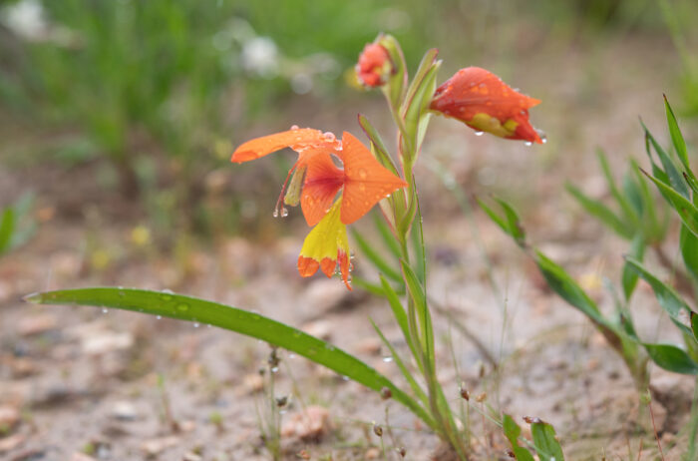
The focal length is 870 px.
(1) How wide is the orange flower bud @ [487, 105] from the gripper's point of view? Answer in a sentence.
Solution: The true width of the orange flower bud @ [487, 105] is 1.9 centimeters.
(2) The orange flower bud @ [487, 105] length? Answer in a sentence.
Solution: Measured along its longest side, the orange flower bud @ [487, 105] is about 3.9 centimeters.
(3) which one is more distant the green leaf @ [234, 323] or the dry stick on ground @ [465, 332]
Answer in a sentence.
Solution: Seen from the camera, of the green leaf @ [234, 323] and the dry stick on ground @ [465, 332] the further one is the dry stick on ground.
